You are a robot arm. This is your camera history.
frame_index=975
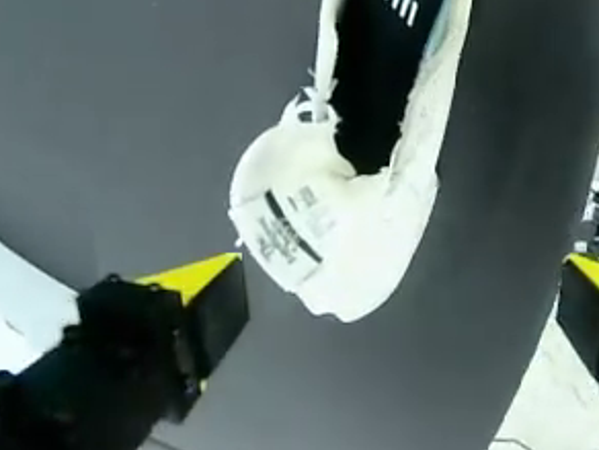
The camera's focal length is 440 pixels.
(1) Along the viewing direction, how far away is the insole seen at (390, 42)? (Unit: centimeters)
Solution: 24 centimetres.
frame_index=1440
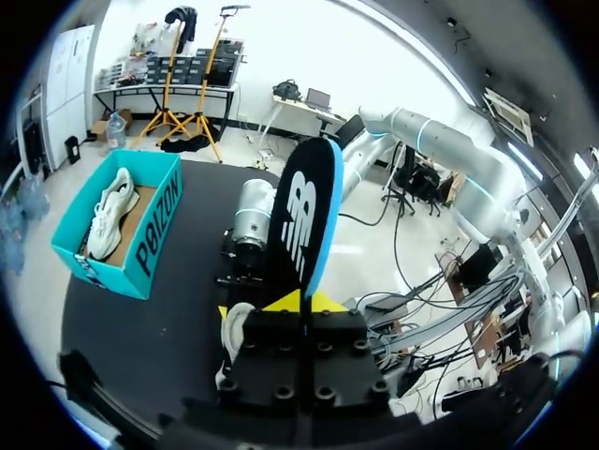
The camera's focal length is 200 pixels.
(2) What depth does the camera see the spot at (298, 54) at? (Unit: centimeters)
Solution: 215 centimetres.
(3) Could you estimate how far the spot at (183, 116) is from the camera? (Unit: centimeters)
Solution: 205 centimetres.
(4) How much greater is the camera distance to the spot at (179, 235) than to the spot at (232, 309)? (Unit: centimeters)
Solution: 15 centimetres.
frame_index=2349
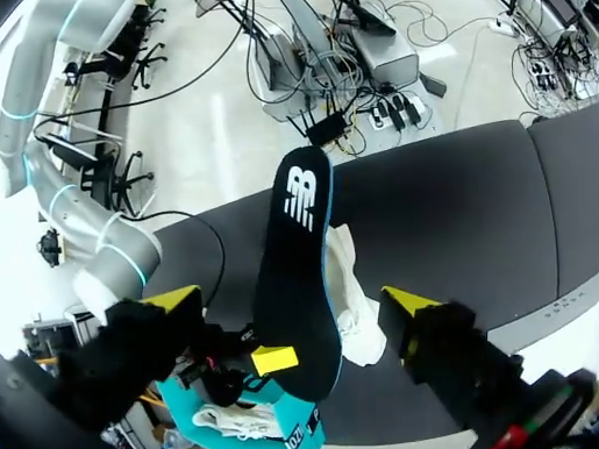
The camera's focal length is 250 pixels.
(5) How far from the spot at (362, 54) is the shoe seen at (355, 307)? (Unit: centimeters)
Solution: 104 centimetres.
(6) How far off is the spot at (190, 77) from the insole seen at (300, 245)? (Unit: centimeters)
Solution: 233 centimetres.
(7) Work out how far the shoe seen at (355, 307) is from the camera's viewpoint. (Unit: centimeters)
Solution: 36 centimetres.
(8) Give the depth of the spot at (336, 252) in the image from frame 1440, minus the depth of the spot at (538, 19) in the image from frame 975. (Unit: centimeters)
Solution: 154 centimetres.
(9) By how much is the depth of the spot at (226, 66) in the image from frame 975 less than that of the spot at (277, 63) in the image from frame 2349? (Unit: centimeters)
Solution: 68 centimetres.
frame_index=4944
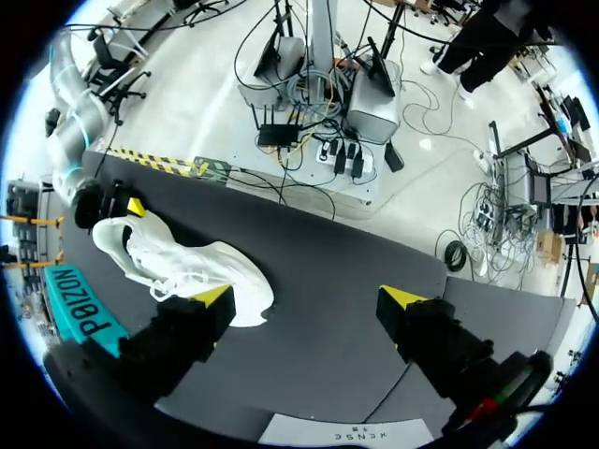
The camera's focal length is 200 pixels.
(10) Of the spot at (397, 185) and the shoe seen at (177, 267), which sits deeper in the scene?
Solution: The spot at (397, 185).
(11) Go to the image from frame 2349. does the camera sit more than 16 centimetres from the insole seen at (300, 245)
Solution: Yep.
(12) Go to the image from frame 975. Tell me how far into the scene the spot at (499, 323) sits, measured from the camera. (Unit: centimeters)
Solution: 32 centimetres.
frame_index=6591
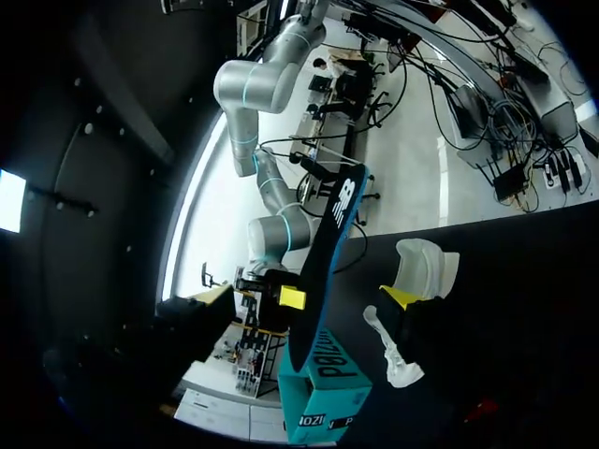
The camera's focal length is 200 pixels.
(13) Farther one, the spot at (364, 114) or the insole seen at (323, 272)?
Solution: The spot at (364, 114).
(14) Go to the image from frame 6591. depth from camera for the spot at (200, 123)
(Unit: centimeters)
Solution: 312 centimetres.
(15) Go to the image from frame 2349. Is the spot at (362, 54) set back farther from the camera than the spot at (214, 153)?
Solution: Nope.
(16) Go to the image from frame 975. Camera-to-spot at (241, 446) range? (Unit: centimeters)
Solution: 43 centimetres.
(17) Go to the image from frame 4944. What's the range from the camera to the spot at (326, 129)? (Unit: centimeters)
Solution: 92 centimetres.
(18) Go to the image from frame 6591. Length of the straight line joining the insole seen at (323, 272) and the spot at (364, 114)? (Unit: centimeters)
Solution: 388 centimetres.
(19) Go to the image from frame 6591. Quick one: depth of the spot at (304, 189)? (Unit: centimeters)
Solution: 306 centimetres.
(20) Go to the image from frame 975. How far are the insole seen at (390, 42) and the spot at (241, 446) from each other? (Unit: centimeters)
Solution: 43 centimetres.
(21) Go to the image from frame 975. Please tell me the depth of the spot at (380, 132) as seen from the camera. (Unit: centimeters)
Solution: 27 centimetres.
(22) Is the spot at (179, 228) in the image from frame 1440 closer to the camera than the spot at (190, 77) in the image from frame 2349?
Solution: Yep.
